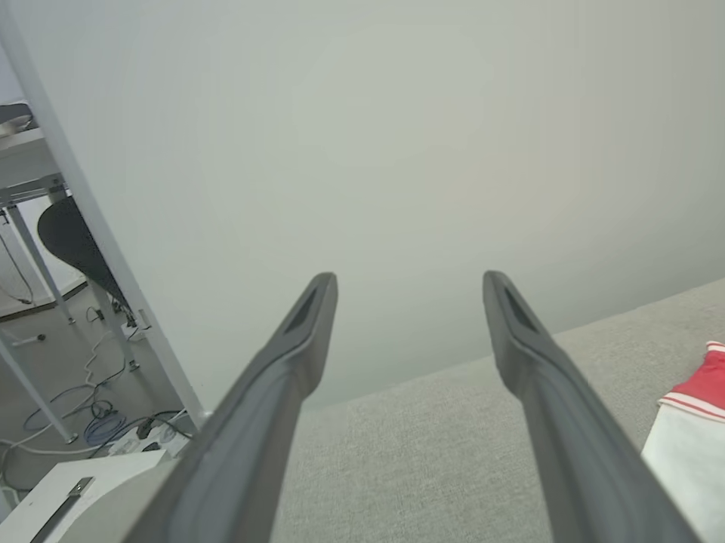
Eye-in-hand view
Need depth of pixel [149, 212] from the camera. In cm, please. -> 54.4 centimetres
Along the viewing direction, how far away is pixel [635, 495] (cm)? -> 5.0 centimetres
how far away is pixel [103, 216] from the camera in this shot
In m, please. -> 0.543 metres
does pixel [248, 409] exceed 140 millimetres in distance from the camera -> No
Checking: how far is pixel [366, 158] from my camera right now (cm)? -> 53.6 centimetres
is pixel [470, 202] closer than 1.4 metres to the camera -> Yes
